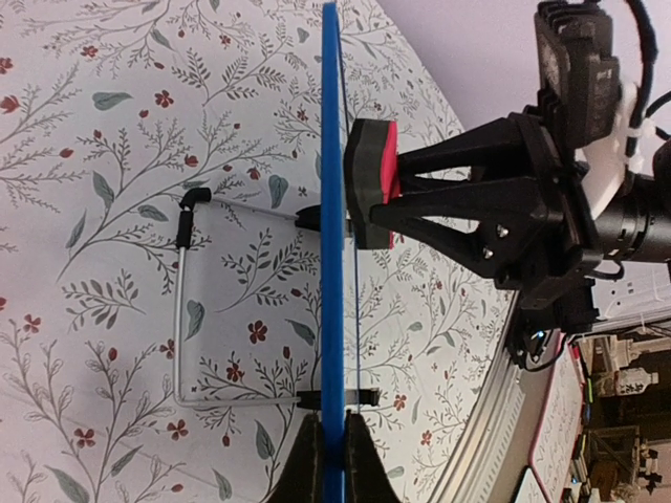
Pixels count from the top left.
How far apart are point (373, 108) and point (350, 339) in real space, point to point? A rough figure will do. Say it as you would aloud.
Twenty-nine centimetres
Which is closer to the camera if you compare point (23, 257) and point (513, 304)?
Point (23, 257)
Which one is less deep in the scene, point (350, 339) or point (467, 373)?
Point (350, 339)
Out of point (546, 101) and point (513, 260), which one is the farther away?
Point (513, 260)
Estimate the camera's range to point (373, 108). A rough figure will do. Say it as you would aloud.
Forty-three centimetres
